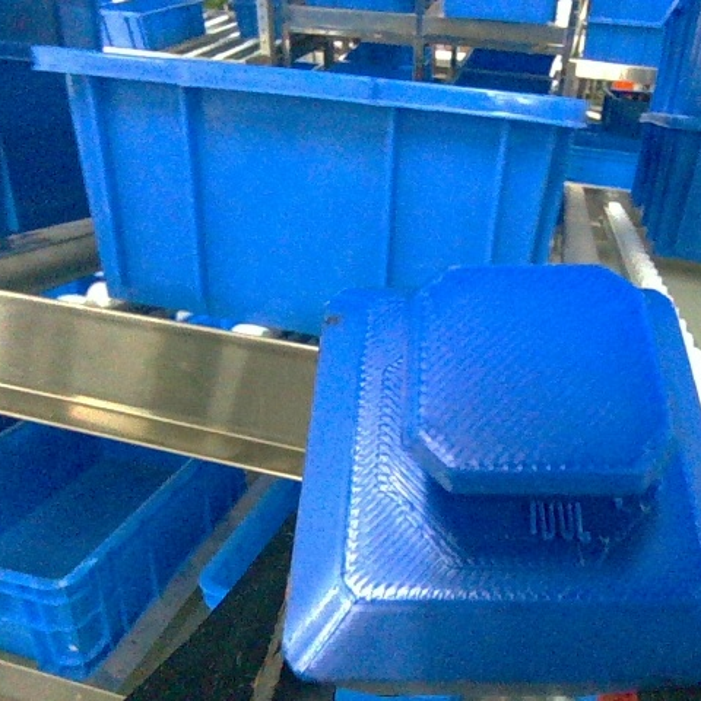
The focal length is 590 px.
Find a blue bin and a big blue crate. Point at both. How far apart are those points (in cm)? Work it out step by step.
Blue bin: pixel (18, 171), depth ≈ 50.8 cm
Big blue crate: pixel (339, 197), depth ≈ 37.0 cm
Offset in the image plane ≈ 30.7 cm
Depth offset = 50.8 − 37.0 = 13.8 cm
Total distance = √(offset in the image plane² + depth offset²) = √(30.7² + 13.8²) = 33.7 cm
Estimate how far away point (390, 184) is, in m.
0.358
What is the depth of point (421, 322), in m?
0.067
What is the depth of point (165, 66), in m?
0.351
